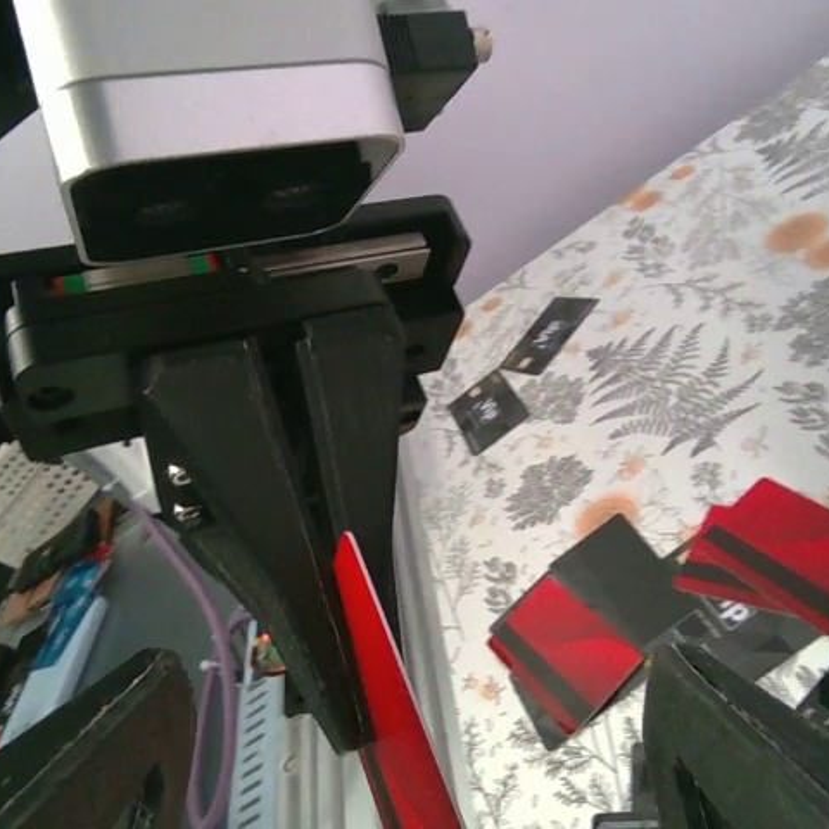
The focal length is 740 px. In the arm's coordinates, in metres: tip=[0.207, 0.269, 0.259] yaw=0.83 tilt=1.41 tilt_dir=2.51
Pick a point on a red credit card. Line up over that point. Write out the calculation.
Red credit card: at (401, 769)
Going straight down, the gripper lands: below the image
Error right in the image ≈ -0.026 m
Error up in the image ≈ 0.010 m
Image right, in the arm's axes = (cos(yaw), sin(yaw)) = (cos(0.83), sin(0.83)) = (0.675, 0.738)
Image up, in the arm's axes = (-sin(yaw), cos(yaw)) = (-0.738, 0.675)
Move = error right * image right + error up * image up = -0.026 * (0.675, 0.738) + 0.010 * (-0.738, 0.675) = (-0.025, -0.012) m
Target = tip + move = (0.207, 0.269) + (-0.025, -0.012) = (0.182, 0.257) m
Length of the move = sqrt((-0.025)^2 + (-0.012)^2) = 0.028 m
Already lined up (within 0.02 m)? 0.028 >= 0.02, so no
